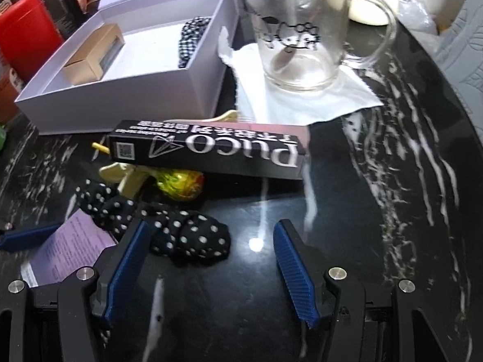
> Looking at this photo, what's the depth of the black PUCO box? Use millimeters. Answer in JSON.
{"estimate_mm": 139}
> Looking at this photo, what's the depth of the kraft carton? Use millimeters. Answer in JSON.
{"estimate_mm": 269}
> How much does the black PUCO box measure along its longest side? Use millimeters. Answer in JSON.
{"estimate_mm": 114}
> I'm wondering how far the kraft carton at (94,57) is from the black PUCO box at (209,151). Use millimeters. Answer in JSON.
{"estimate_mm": 226}
> The checked cloth is how far from the camera? Use millimeters. Answer in JSON.
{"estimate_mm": 245}
